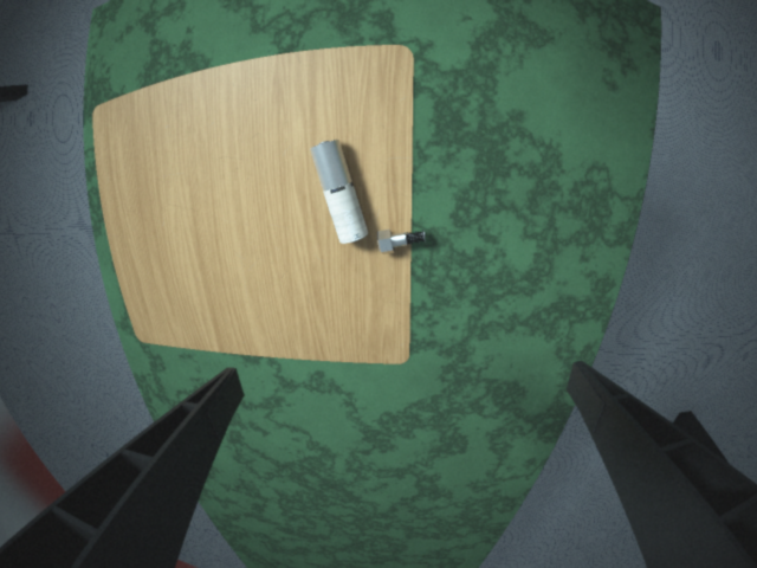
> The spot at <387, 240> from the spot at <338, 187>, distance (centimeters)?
5.0
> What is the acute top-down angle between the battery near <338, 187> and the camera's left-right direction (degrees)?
73
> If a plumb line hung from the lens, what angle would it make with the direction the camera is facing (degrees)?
25
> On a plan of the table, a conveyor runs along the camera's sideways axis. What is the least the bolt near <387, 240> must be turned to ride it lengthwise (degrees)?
12
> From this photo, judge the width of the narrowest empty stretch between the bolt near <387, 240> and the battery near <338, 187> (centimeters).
0.6
